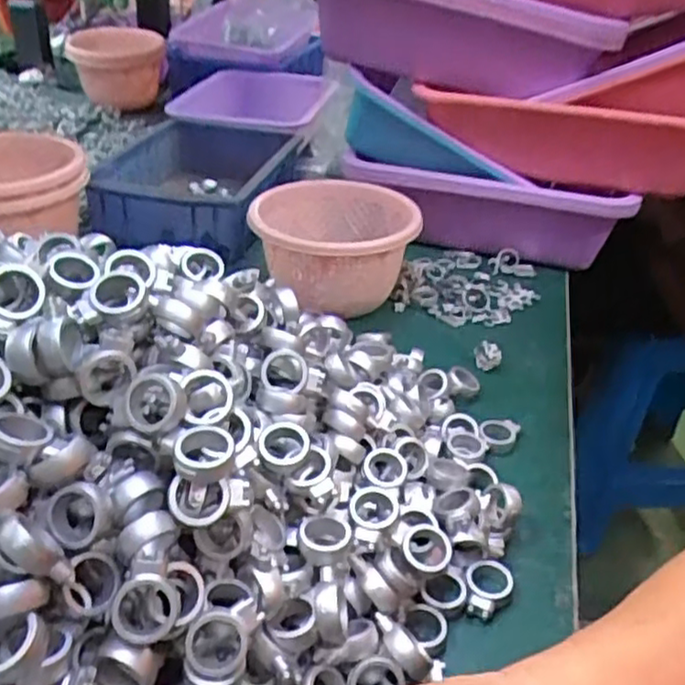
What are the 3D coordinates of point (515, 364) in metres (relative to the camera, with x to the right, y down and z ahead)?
(0.141, 0.018, 0.571)

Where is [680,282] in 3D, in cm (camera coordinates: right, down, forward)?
(43.1, -7.6, 89.3)

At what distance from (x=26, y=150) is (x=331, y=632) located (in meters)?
0.601

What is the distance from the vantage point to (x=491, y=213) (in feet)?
2.193

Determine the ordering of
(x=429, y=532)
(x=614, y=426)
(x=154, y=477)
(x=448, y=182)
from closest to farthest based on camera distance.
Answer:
(x=154, y=477) < (x=429, y=532) < (x=448, y=182) < (x=614, y=426)

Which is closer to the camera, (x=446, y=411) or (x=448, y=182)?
(x=446, y=411)

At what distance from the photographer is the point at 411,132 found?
67.8cm

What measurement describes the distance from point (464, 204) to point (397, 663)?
45.5 cm

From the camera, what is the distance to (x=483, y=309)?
0.631 metres

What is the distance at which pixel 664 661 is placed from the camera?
27.3 cm

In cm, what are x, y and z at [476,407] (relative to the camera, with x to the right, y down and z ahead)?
(10.0, 4.9, 52.2)

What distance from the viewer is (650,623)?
291 mm

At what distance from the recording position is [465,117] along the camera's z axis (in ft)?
2.017

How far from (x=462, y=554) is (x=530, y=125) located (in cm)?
37.2

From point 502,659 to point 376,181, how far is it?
0.459 m

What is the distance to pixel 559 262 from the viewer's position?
2.285ft

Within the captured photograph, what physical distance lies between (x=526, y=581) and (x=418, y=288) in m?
0.315

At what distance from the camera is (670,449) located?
1461mm

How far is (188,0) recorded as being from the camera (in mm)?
1738

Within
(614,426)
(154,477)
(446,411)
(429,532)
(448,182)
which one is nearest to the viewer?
(154,477)

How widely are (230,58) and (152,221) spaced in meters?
0.401

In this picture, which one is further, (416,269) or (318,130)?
(318,130)

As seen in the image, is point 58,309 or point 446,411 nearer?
point 58,309
